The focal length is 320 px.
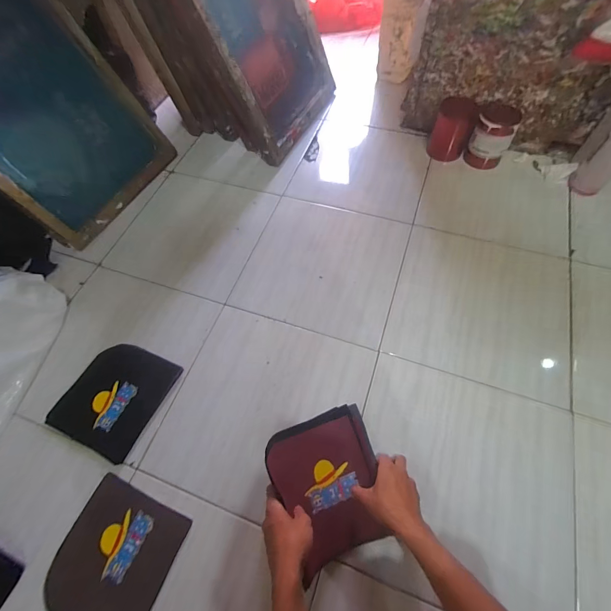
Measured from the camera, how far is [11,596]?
1.862 feet

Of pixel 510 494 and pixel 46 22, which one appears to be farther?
pixel 46 22

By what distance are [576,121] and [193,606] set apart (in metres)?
1.480

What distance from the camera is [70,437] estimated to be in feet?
2.190

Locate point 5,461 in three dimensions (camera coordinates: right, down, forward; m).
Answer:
(-0.635, 0.331, 0.681)

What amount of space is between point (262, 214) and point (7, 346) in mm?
691

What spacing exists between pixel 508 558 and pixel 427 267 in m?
0.612

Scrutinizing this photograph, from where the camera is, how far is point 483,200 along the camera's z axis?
95.3 centimetres

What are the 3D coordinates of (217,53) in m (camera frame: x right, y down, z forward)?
(-0.231, -0.659, 0.843)

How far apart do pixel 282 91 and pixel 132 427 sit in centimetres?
110.3

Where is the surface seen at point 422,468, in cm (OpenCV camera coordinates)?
(22.8, 31.6, 62.7)

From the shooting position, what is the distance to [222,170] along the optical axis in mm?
1065

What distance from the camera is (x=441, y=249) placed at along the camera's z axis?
0.867 metres

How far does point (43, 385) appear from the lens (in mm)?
744

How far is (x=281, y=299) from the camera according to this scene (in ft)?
2.679

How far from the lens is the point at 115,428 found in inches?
26.90

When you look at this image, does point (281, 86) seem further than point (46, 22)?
Yes

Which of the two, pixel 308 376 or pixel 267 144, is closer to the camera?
pixel 308 376

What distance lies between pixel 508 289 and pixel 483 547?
0.548 metres

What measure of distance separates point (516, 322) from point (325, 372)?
1.515ft

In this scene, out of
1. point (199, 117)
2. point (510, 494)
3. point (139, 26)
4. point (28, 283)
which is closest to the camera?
point (510, 494)

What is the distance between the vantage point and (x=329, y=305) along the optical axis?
811mm

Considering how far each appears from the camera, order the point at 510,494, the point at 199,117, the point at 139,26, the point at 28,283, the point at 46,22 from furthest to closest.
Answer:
1. the point at 199,117
2. the point at 139,26
3. the point at 46,22
4. the point at 28,283
5. the point at 510,494
